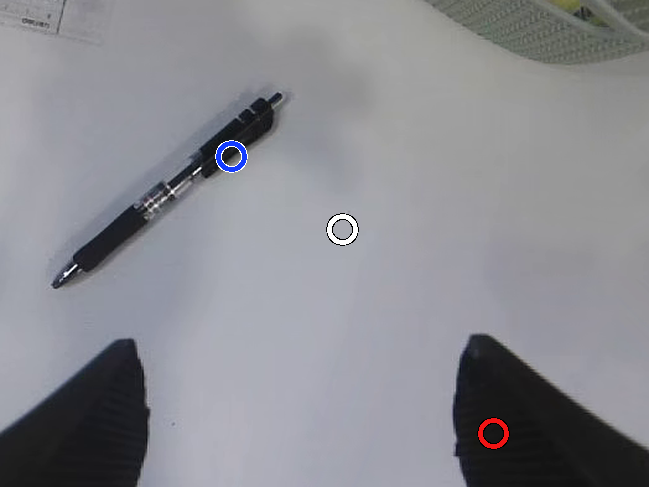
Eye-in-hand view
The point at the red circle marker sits 102 mm from the camera.
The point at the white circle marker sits 327 mm from the camera.
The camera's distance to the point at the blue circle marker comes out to 312 mm.
